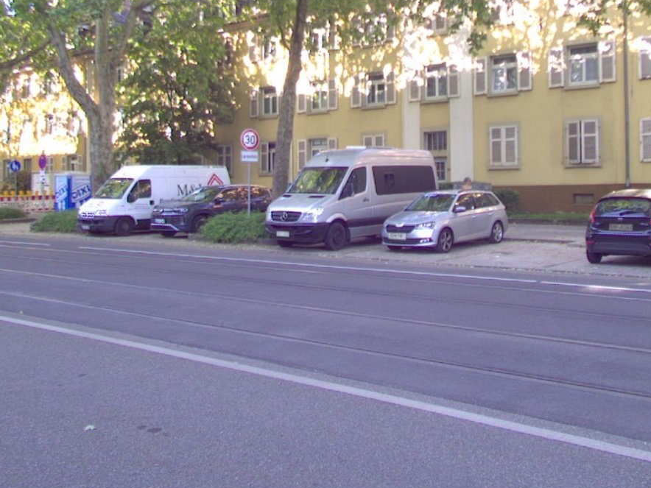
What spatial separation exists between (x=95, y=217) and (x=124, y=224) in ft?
3.15

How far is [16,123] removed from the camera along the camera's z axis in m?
54.9

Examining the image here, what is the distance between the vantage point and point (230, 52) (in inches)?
1580

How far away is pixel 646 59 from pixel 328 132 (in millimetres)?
15427

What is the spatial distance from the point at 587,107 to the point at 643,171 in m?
3.16

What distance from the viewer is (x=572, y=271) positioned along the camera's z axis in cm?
1390

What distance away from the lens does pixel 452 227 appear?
1774 centimetres

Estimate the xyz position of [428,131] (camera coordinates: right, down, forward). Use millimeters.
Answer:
(4589, -4816, 31898)

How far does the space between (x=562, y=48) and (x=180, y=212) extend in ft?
52.2

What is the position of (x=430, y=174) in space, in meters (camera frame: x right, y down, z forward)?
(3.12, -2.01, 21.61)

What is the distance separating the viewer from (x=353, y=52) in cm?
3451

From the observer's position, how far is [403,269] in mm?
14215

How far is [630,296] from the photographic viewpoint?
9.55 meters

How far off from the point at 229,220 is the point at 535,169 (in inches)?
532

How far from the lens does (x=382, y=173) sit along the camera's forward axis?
64.6ft

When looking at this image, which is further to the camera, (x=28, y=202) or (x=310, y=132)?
(x=28, y=202)

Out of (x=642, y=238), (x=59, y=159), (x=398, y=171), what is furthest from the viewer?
(x=59, y=159)

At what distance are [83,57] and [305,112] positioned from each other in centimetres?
1920

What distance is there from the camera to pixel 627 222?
1380 cm

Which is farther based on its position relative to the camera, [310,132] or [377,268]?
[310,132]

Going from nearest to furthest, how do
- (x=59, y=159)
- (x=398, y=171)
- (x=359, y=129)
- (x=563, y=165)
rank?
1. (x=398, y=171)
2. (x=563, y=165)
3. (x=359, y=129)
4. (x=59, y=159)

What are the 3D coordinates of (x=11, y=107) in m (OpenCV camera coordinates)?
(-23.45, -9.96, 55.31)
